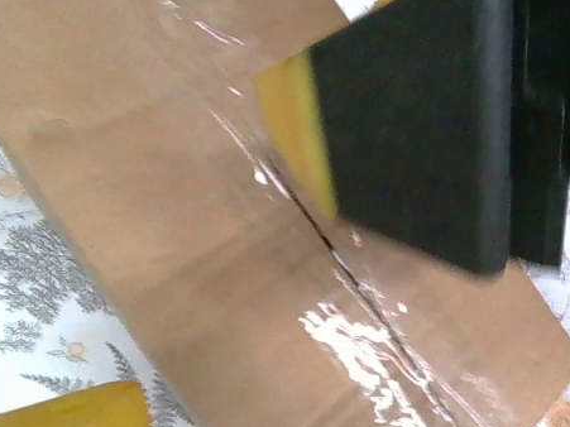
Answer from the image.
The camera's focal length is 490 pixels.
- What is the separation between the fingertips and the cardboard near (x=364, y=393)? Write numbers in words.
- Eight centimetres
